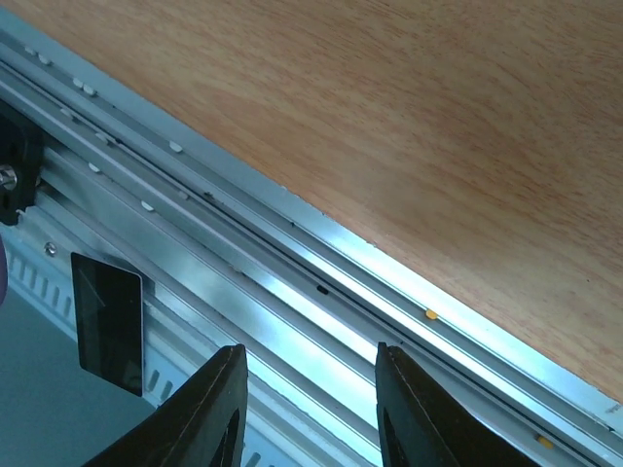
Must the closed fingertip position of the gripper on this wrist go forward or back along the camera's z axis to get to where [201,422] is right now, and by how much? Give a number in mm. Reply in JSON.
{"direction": "back", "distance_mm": 31}

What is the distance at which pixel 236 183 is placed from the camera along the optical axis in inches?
7.83

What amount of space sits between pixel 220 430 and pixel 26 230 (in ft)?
0.782

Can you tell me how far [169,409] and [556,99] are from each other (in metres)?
0.147

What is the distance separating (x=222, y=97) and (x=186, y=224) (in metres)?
0.067

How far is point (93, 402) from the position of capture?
10.36 inches

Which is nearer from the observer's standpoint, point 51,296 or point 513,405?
point 513,405

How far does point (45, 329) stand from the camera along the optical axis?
10.44 inches

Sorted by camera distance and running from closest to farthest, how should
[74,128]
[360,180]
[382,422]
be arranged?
[382,422] < [360,180] < [74,128]

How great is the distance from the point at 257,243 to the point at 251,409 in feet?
0.300

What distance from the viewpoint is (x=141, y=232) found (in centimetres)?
21.2

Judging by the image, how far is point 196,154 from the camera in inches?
7.66

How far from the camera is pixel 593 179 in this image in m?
0.131

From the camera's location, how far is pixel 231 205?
207 mm

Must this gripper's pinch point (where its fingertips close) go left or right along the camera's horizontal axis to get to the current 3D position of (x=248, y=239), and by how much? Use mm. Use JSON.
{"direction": "left", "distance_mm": 32}

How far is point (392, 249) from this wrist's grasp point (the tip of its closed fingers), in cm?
8.0

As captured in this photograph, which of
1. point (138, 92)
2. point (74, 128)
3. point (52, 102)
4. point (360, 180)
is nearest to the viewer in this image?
point (360, 180)

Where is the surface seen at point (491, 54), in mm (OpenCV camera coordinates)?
(64, -62, 133)

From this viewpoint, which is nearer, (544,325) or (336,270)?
(544,325)

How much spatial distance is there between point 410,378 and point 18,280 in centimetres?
28.9

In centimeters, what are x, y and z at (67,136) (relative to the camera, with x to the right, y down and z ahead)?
(-13.8, -5.4, 21.7)

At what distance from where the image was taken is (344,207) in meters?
0.166

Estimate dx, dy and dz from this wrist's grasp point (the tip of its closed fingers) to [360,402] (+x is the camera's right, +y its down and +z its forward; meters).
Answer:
(0.025, 0.049, 0.089)

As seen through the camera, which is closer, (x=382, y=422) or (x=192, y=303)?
(x=382, y=422)

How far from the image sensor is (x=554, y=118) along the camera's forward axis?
13.1 centimetres

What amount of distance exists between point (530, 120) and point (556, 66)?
0.060ft

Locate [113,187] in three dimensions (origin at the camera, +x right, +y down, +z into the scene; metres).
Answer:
(-0.111, -0.025, 0.215)
